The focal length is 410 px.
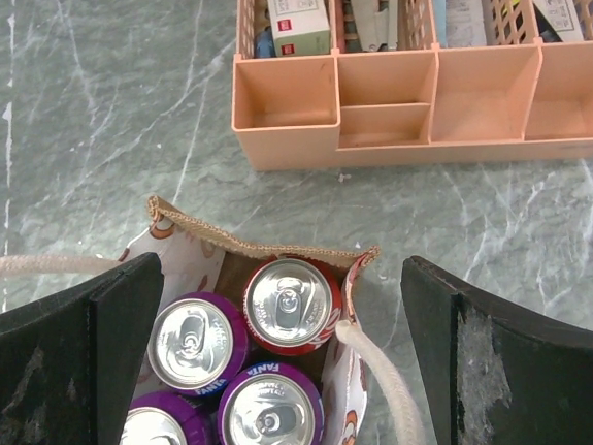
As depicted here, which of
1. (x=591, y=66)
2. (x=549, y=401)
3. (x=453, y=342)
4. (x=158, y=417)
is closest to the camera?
(x=549, y=401)

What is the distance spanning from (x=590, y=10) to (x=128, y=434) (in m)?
0.504

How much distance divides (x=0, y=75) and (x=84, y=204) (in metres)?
0.193

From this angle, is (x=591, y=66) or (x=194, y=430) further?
(x=591, y=66)

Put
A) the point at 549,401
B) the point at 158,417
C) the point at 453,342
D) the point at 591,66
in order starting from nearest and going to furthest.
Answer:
1. the point at 549,401
2. the point at 453,342
3. the point at 158,417
4. the point at 591,66

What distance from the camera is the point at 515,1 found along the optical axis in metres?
0.347

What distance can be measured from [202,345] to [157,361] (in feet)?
0.102

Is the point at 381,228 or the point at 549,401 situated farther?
the point at 381,228

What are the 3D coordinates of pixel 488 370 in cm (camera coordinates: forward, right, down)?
(8.1, 3.8, 2.9)

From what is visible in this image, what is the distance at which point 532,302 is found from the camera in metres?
0.353

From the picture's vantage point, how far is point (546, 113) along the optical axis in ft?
1.269

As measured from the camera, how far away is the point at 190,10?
448 millimetres

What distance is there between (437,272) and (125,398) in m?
0.101

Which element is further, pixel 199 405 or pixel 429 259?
pixel 429 259

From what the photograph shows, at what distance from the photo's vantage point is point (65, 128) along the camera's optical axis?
1.390 feet

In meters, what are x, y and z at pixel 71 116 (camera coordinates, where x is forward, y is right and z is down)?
(0.427, -0.240, -0.113)

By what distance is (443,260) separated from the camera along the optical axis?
0.366 metres

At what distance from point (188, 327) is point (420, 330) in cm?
16.8

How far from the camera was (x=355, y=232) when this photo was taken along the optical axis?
37.7cm

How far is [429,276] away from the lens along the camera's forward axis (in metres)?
0.118

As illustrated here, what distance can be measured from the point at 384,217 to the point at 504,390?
31.0 centimetres

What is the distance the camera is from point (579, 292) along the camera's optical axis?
352mm

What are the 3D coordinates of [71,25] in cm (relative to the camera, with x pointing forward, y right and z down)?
(45.5, -25.8, -22.6)
